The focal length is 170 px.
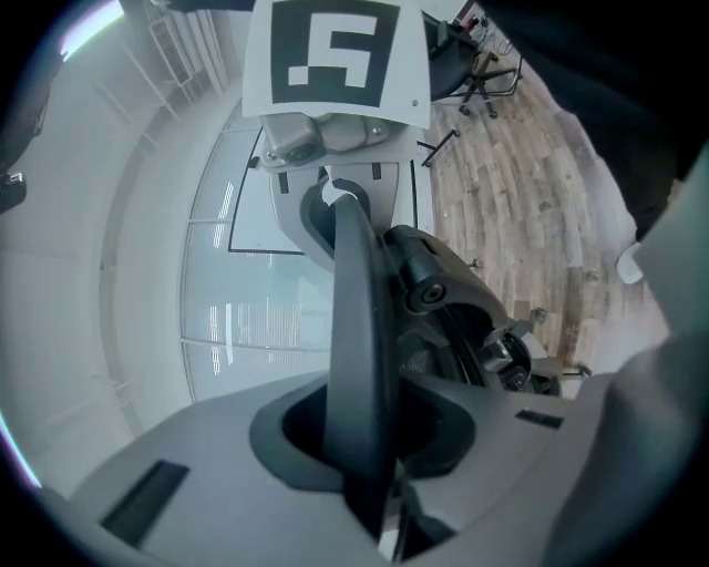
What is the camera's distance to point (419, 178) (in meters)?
1.558

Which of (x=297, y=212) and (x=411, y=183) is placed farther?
(x=411, y=183)

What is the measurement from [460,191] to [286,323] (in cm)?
184.5

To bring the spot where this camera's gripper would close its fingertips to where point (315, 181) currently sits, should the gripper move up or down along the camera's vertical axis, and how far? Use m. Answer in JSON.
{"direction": "up", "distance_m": 0.120}

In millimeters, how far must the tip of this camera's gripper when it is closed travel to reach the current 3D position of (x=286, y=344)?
1381

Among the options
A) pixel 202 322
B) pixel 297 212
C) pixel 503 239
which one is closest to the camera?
pixel 297 212

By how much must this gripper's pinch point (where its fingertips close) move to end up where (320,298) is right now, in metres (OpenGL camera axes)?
(-0.289, -0.064, -1.241)

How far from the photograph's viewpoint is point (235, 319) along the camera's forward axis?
47.20 inches

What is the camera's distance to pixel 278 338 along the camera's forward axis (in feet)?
4.169

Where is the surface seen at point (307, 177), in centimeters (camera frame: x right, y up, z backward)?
(-3.1, 6.9, -9.6)

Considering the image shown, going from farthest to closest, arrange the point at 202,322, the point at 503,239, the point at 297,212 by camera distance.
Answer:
the point at 202,322
the point at 503,239
the point at 297,212

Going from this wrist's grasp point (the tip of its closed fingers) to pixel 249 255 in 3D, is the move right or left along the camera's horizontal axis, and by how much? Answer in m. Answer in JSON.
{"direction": "left", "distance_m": 0.873}

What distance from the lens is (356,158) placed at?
0.087 metres

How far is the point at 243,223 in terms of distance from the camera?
37.89 inches

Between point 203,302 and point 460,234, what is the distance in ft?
7.367

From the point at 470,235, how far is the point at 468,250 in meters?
0.122

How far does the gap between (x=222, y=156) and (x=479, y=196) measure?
235.4 cm

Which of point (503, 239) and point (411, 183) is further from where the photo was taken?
point (411, 183)

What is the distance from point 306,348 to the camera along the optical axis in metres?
1.315

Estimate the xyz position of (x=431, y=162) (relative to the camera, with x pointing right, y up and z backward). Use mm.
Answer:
(856, 1368, -1533)

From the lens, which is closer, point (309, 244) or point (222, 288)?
point (309, 244)

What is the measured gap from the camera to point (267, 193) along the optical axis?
3.265ft

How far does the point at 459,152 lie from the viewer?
44.18 inches

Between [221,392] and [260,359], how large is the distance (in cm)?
57.6

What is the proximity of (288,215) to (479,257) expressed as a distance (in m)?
1.335

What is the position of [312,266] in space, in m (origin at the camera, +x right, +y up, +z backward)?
(-0.344, 0.146, -1.343)

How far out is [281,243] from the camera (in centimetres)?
101.8
